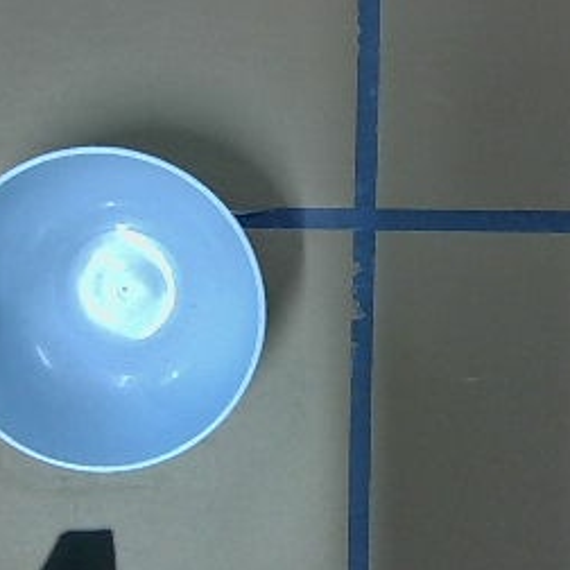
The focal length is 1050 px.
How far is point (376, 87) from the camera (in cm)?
48.0
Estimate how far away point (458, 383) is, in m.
0.493
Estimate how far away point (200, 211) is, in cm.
45.0
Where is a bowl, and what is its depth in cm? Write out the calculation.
Pixel: (102, 288)
Edges: (100, 148), (100, 471)
Size in the image = 471 − 148 = 323 px
Actual size ≈ 13.7 cm
Distance = focal length × actual size ÷ size in the image = 1050 × 13.7 ÷ 323 = 44.5 cm
